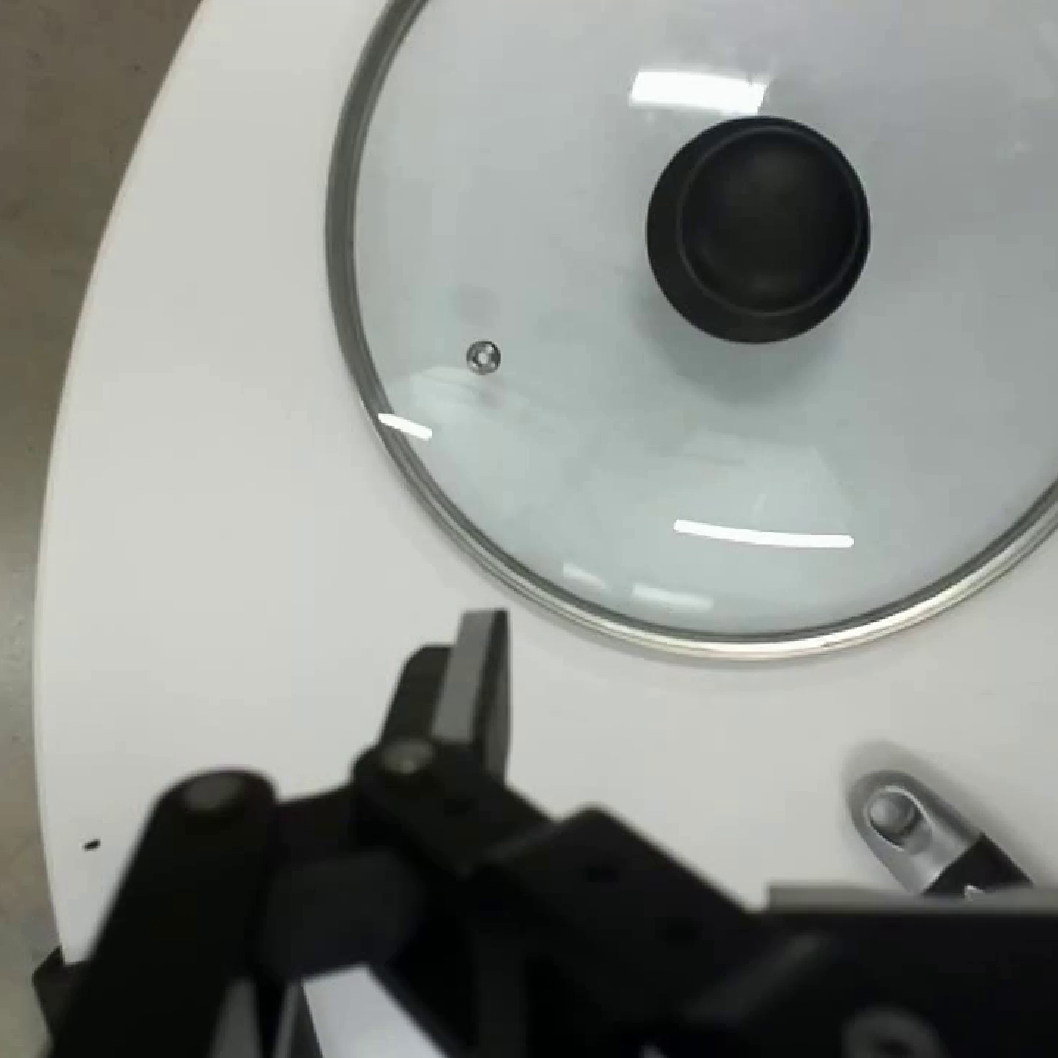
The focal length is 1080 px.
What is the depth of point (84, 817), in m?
0.362
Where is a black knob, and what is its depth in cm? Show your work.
Pixel: (756, 203)
Edges: (758, 116), (758, 341)
Apparent size = 341 - 116 = 225 px
Physical size ≈ 5.6 cm
Distance from the camera = focal length · physical size / apparent size = 1080 · 5.6 / 225 = 26.9 cm
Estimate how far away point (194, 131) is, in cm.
33.0
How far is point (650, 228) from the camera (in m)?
0.282
